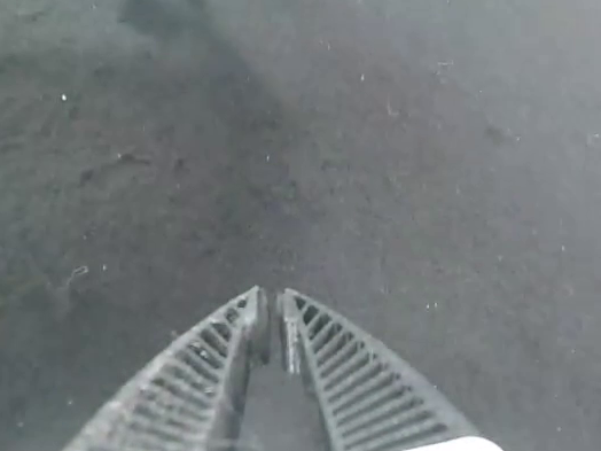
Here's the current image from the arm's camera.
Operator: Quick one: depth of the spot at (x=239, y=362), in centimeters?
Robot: 11
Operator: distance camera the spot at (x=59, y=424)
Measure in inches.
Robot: 6
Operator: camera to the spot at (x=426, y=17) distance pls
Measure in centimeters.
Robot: 28
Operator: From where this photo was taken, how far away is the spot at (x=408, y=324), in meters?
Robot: 0.20
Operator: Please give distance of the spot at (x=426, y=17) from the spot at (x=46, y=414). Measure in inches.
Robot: 10
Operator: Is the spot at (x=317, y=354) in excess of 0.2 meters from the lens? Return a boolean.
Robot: False
